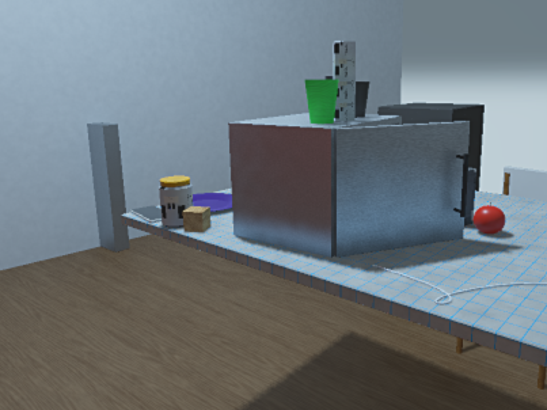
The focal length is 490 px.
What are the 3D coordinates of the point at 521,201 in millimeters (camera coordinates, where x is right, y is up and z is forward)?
(768, 10, 1460)

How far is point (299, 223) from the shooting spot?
1101 millimetres

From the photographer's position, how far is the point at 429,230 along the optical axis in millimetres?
1112

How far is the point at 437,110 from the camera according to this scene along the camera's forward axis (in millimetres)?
2449

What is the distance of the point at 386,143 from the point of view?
1.027 metres

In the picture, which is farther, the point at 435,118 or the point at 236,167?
the point at 435,118

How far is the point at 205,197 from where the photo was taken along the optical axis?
1601 millimetres

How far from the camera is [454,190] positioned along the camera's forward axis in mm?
1106

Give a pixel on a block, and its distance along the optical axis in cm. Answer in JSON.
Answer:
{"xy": [197, 219], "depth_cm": 126.5}

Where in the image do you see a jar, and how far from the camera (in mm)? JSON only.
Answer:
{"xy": [174, 200], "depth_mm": 1296}

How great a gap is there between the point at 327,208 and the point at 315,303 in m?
1.921

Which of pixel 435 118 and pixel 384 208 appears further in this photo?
pixel 435 118

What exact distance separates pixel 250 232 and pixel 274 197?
0.420ft

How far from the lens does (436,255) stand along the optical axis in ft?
3.449

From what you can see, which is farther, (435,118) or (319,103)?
(435,118)

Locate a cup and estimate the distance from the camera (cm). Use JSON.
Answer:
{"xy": [322, 99], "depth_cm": 107.3}

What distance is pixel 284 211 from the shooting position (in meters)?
1.121

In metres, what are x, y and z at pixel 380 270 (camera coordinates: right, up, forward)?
(0.218, -0.134, 0.984)

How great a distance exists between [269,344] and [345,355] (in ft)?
1.263

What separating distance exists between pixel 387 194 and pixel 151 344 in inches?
72.62
